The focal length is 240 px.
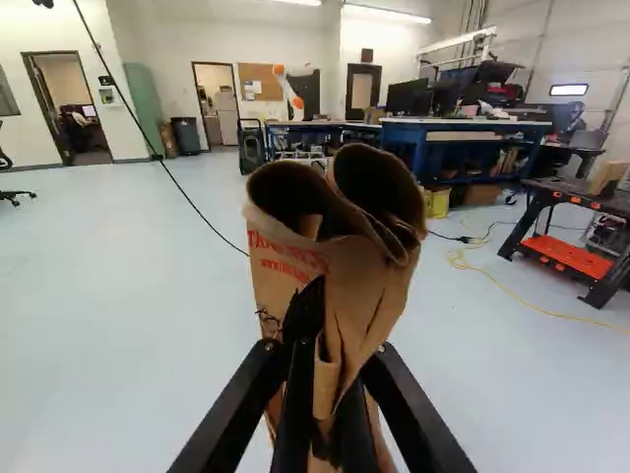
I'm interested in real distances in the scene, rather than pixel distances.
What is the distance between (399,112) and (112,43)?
4.722m

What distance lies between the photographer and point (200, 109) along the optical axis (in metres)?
4.926

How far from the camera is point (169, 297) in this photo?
1.380 meters

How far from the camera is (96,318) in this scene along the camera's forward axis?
122.3 cm

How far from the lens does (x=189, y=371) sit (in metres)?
0.994

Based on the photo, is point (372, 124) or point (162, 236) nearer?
point (162, 236)

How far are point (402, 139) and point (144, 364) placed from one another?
2.301m

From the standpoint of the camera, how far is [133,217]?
93.11 inches

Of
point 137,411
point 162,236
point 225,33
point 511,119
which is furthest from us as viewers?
point 225,33

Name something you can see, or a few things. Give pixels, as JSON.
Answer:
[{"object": "bag", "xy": [286, 258]}]

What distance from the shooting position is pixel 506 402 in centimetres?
89.2

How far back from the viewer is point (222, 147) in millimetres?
6139

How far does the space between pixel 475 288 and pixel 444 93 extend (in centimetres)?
196.7

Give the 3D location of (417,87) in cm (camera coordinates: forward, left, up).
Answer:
(220.4, -88.7, 150.7)

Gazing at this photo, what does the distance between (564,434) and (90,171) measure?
634.0cm

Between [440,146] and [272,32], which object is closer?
[440,146]

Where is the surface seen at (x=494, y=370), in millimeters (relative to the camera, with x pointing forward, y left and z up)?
(1006, -739, -533)

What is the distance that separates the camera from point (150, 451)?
2.462ft
